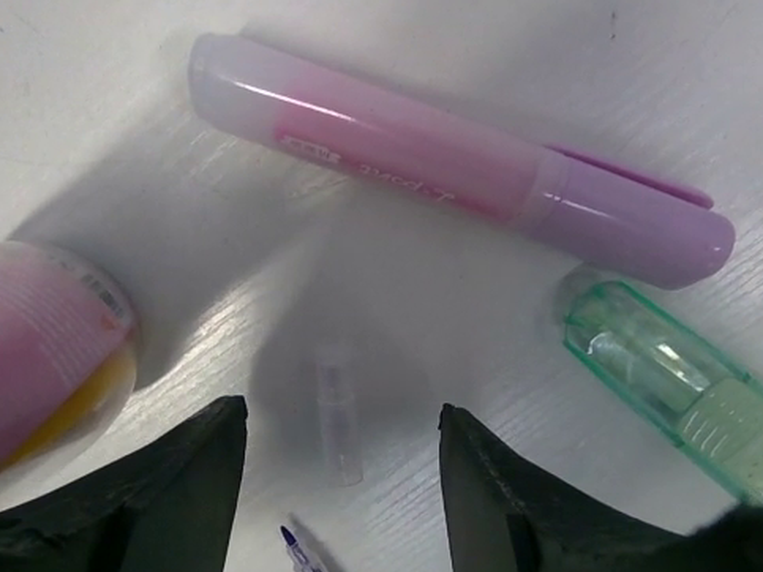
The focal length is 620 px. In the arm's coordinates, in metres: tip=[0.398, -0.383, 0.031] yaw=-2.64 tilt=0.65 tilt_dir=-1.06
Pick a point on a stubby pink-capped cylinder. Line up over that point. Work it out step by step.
Stubby pink-capped cylinder: pixel (632, 223)
Spot straight below the gripper: (340, 401)
Error right in the image ≈ 0.062 m
Error up in the image ≈ 0.046 m
Image right, in the arm's axes = (cos(yaw), sin(yaw)) = (cos(-2.64), sin(-2.64)) = (-0.877, -0.481)
Image up, in the arm's axes = (-sin(yaw), cos(yaw)) = (0.481, -0.877)
Move = error right × image right + error up × image up = 0.062 × (-0.877, -0.481) + 0.046 × (0.481, -0.877) = (-0.032, -0.070) m
Target = tip + move = (0.398, -0.383) + (-0.032, -0.070) = (0.366, -0.453) m
Distance to move = √((-0.032)² + (-0.070)²) = 0.077 m
Lined up already (within 0.02 m)? 0.077 ≥ 0.02, so no
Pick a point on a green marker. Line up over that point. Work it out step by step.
Green marker: pixel (733, 427)
Spot straight below the gripper: (340, 401)
Error right in the image ≈ 0.094 m
Error up in the image ≈ -0.001 m
Image right, in the arm's axes = (cos(yaw), sin(yaw)) = (cos(-2.64), sin(-2.64)) = (-0.877, -0.481)
Image up, in the arm's axes = (-sin(yaw), cos(yaw)) = (0.481, -0.877)
Move = error right × image right + error up × image up = 0.094 × (-0.877, -0.481) + (-0.001) × (0.481, -0.877) = (-0.083, -0.044) m
Target = tip + move = (0.398, -0.383) + (-0.083, -0.044) = (0.315, -0.427) m
Distance to move = √((-0.083)² + (-0.044)²) = 0.094 m
Lined up already (within 0.02 m)? 0.094 ≥ 0.02, so no
